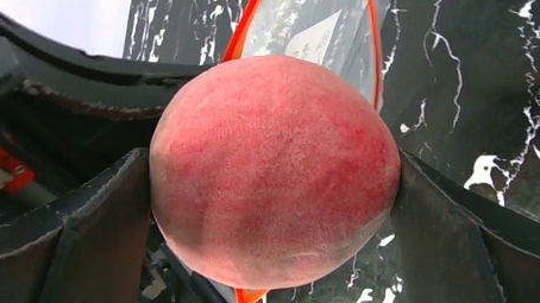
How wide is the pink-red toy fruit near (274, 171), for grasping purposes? about 67 mm
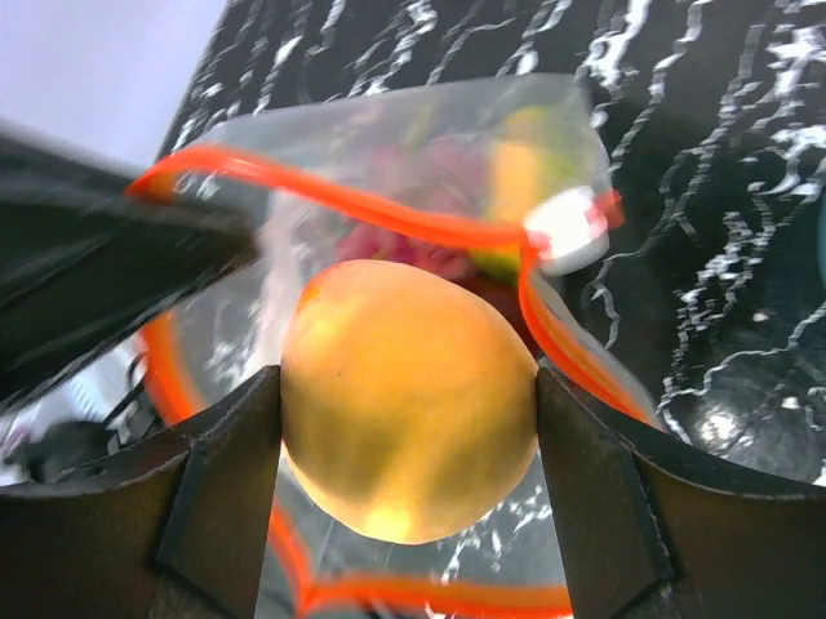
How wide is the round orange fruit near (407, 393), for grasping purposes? about 68 mm
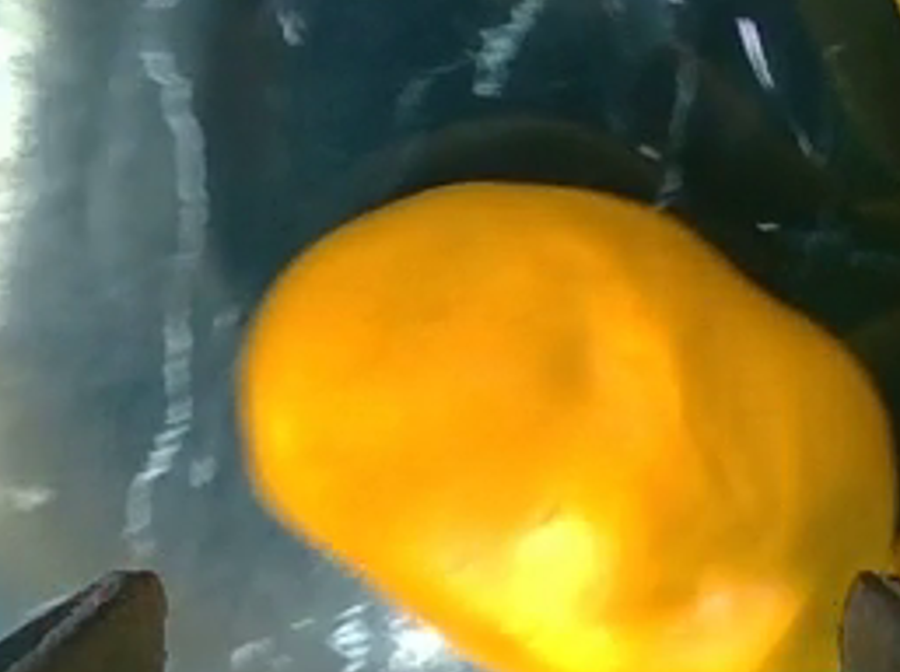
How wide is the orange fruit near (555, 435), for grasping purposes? about 81 mm
